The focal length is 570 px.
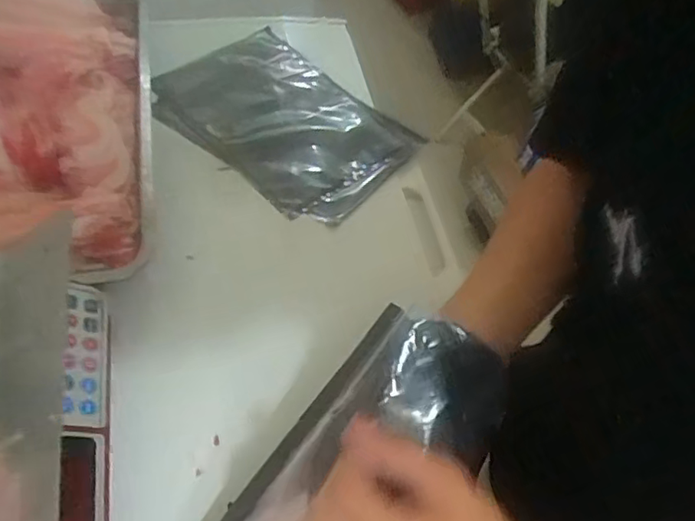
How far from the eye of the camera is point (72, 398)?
439 mm

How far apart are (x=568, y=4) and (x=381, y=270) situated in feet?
3.10

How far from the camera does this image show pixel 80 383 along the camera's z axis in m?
0.45

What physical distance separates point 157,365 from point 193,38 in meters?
0.52

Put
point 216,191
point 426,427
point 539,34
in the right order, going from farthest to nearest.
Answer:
1. point 539,34
2. point 216,191
3. point 426,427

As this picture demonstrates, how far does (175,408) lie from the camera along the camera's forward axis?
1.598 feet

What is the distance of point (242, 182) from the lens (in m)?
0.66

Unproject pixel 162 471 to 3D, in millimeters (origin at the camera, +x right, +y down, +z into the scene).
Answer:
(-151, 172, 456)

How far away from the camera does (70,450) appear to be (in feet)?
1.37

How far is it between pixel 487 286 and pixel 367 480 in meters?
0.20

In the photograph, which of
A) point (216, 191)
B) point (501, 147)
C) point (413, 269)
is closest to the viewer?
point (216, 191)

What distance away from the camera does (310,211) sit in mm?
633

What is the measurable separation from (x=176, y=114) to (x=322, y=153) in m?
0.19

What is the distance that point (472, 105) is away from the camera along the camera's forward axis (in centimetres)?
196.8

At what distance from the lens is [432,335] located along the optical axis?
415mm

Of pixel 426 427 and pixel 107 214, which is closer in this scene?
pixel 426 427

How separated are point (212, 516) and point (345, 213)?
0.34 metres

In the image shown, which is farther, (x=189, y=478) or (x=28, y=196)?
(x=28, y=196)

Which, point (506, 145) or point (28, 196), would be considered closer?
point (28, 196)

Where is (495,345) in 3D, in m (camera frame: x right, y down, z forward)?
(0.116, 0.067, 0.446)

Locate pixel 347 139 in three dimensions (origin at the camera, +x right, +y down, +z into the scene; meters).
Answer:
(0.000, -0.149, 0.710)

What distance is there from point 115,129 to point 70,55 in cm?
12.1

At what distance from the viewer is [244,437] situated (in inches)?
19.40
